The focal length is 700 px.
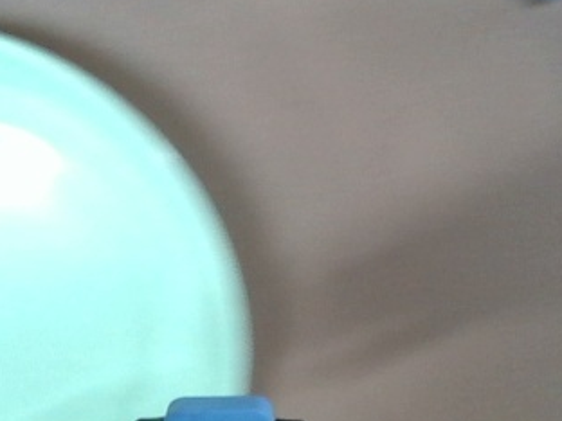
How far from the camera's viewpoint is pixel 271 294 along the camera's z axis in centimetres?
23.8

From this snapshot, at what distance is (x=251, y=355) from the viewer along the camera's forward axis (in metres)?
0.243

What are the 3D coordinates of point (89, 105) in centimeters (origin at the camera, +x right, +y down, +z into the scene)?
(-5.6, -3.1, 20.3)

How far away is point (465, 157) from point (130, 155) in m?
0.107

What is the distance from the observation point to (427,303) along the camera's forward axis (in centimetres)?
23.8

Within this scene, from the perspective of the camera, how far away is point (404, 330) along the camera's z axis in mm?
240

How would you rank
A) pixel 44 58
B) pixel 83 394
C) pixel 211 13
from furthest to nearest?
pixel 83 394, pixel 211 13, pixel 44 58

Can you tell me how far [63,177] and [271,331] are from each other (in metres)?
0.087

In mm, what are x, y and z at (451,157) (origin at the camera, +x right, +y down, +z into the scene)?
(55, -17, 228)

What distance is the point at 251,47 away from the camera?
22.2 centimetres

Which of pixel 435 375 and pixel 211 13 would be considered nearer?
pixel 211 13

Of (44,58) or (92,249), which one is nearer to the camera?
(44,58)

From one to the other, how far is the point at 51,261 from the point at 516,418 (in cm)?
17.0

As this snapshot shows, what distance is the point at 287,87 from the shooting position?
8.81 inches

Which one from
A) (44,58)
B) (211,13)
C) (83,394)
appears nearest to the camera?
(44,58)

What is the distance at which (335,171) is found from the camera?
0.752 feet

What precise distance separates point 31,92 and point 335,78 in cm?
9.5

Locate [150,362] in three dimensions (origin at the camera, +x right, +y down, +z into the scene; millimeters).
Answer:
(-45, 52, 238)

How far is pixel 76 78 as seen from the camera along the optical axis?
0.640 feet

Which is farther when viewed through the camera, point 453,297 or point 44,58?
point 453,297

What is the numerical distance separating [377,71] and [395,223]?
0.050 metres

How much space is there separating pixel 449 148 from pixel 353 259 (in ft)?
0.157

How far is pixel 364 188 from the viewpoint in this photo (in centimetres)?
23.0
